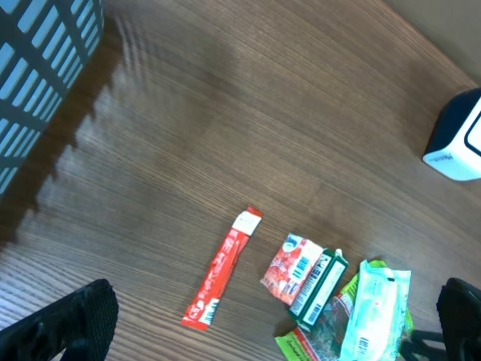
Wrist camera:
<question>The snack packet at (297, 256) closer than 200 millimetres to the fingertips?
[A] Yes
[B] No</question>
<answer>B</answer>
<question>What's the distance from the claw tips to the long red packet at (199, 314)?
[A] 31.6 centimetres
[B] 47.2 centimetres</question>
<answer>A</answer>
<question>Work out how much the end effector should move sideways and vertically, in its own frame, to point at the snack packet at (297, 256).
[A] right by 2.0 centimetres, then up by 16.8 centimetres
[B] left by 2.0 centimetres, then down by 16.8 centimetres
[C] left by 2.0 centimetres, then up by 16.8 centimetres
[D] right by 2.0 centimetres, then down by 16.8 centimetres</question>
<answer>D</answer>
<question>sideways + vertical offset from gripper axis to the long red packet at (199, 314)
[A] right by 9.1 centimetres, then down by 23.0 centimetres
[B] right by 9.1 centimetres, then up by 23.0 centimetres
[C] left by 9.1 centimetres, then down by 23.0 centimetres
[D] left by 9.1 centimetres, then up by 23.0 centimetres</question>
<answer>C</answer>
